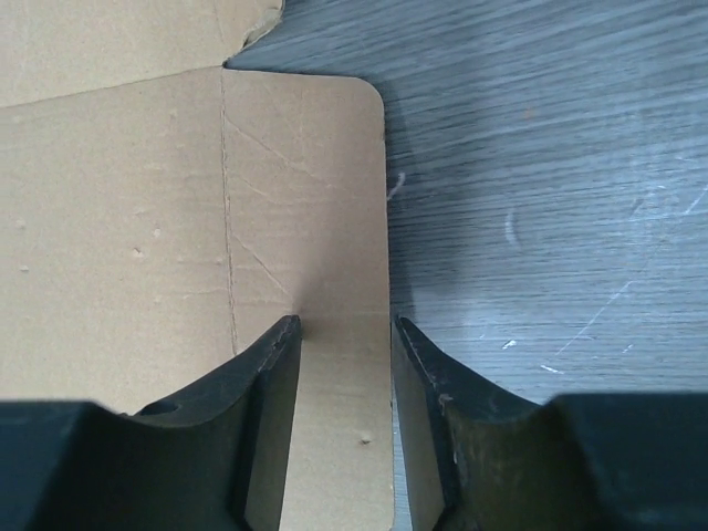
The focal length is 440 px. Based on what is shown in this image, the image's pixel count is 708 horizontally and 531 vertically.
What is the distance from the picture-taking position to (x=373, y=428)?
16.4cm

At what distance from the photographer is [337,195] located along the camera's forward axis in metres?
0.150

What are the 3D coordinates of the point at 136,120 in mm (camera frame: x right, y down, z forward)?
(-82, -58, 166)

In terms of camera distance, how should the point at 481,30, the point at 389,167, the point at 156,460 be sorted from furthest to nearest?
the point at 389,167
the point at 481,30
the point at 156,460

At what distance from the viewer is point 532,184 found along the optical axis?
13.7 centimetres

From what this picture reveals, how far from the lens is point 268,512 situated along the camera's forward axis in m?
0.093

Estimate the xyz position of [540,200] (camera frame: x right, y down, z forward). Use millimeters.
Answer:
(61, -22, 138)

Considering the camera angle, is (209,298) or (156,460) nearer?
(156,460)

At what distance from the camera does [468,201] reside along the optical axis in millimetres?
145

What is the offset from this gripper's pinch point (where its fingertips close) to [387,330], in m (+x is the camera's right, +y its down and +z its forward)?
(0.016, 0.003, 0.006)

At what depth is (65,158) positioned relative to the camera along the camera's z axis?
0.589 ft

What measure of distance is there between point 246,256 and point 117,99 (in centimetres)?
7.9

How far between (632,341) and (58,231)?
23.2 cm

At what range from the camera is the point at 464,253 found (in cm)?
15.3

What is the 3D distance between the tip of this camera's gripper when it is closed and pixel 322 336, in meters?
0.016

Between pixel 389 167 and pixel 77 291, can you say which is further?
pixel 77 291

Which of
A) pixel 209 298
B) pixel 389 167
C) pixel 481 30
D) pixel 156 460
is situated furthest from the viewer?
pixel 209 298

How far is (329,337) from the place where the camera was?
0.161 meters

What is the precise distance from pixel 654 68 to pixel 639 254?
54 mm

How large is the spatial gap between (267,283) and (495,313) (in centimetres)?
8.5

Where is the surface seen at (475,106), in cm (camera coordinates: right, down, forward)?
(3.9, -5.0, 13.3)

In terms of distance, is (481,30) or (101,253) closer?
(481,30)

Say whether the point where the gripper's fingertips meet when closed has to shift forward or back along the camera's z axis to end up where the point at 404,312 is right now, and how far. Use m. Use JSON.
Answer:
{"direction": "forward", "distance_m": 0.022}

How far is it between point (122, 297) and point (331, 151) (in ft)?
0.367

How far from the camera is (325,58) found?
14.0 cm

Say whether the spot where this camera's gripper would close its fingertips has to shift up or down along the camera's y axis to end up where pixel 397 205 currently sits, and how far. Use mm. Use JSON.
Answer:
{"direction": "up", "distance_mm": 41}

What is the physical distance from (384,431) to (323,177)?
0.316 feet
